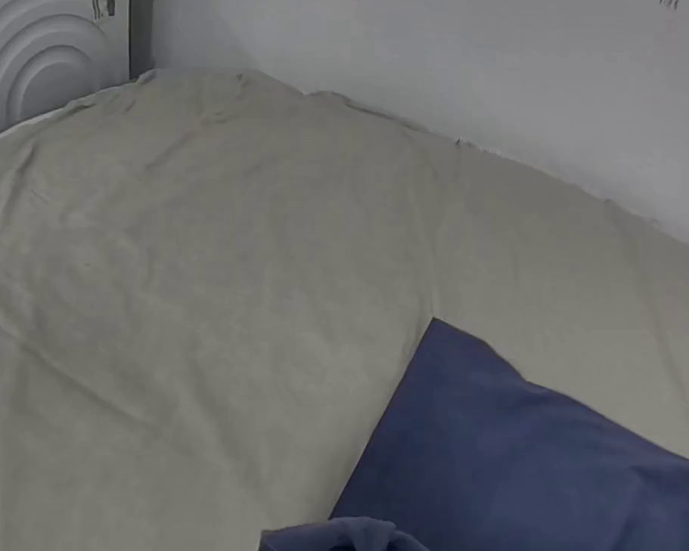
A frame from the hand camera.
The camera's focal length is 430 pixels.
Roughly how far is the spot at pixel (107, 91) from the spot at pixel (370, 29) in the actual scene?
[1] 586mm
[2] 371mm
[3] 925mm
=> [1] 586mm
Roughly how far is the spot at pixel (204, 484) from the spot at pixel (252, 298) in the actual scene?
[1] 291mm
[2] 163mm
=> [2] 163mm
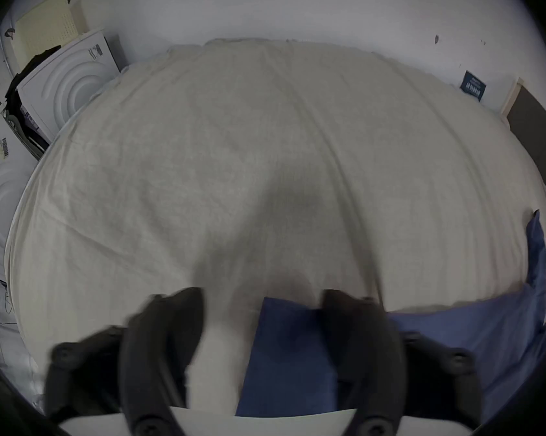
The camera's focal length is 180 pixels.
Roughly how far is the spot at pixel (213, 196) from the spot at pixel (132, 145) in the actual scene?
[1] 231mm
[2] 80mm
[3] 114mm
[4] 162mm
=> [4] 162mm
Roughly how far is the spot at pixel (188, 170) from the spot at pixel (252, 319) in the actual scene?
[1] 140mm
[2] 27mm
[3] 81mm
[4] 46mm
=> [1] 140mm
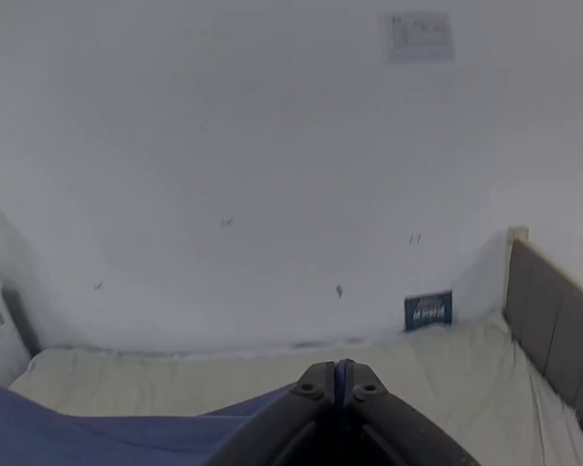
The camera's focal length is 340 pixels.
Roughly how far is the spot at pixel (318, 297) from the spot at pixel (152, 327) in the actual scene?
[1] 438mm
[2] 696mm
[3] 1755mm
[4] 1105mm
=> [2] 696mm
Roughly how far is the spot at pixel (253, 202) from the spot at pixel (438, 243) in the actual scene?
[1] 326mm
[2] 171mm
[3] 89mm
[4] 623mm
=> [4] 623mm
